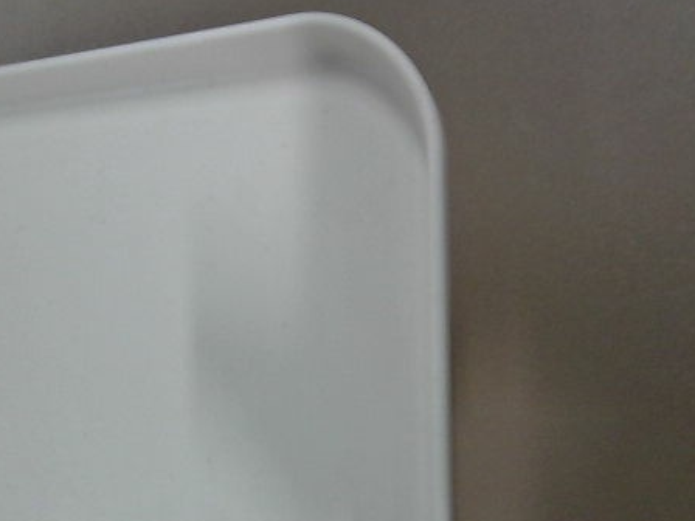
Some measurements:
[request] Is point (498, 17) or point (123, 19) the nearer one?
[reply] Point (498, 17) is closest.
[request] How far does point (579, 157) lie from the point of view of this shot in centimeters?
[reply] 23.2 centimetres from the camera.
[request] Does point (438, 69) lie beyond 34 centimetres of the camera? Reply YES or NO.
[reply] NO
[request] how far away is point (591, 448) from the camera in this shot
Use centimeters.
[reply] Its depth is about 22.8 centimetres.
